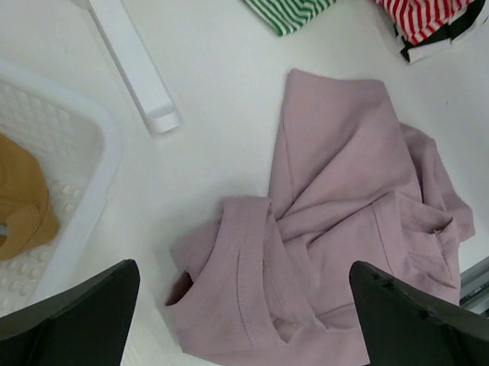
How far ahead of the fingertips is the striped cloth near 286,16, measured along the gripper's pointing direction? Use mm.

373 mm

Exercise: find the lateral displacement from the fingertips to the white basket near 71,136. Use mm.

left 139 mm

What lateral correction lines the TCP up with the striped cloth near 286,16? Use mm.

right 39 mm

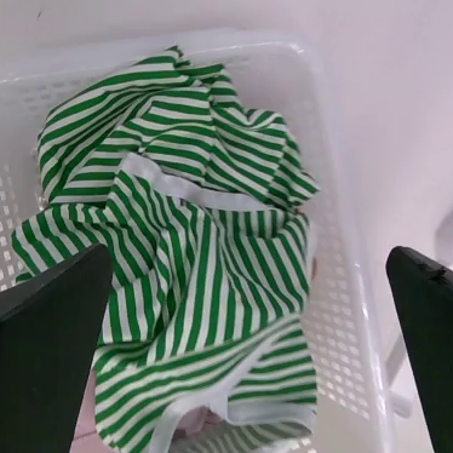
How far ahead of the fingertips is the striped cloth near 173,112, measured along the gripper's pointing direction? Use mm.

148 mm

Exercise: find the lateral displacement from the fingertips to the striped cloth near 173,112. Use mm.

left 53 mm

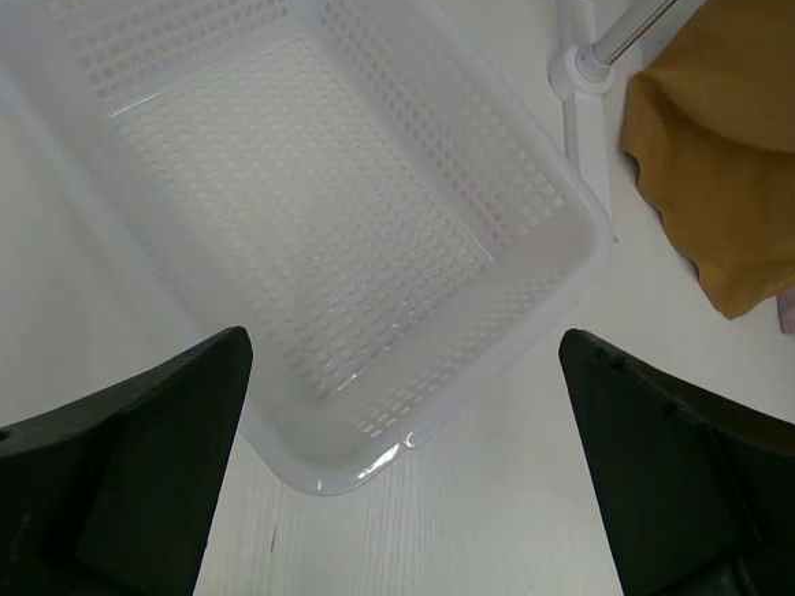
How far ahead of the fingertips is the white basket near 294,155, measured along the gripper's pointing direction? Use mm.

264 mm

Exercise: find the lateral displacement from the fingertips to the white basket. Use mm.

left 97 mm

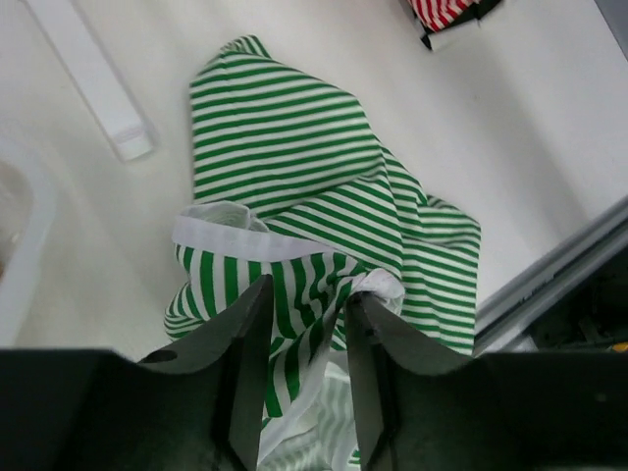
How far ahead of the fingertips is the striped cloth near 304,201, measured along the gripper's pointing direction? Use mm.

148 mm

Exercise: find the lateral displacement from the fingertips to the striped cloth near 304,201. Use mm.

left 8 mm

